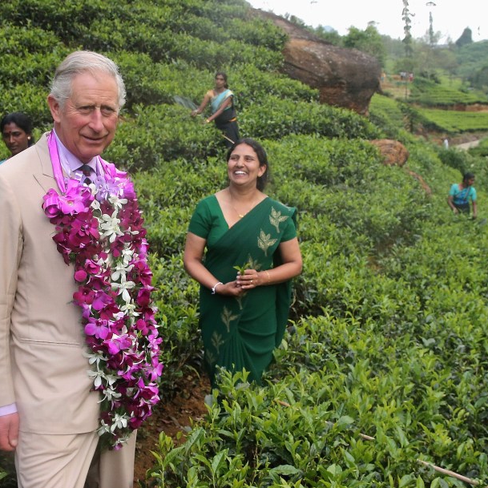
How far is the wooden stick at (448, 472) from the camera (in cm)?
245.1
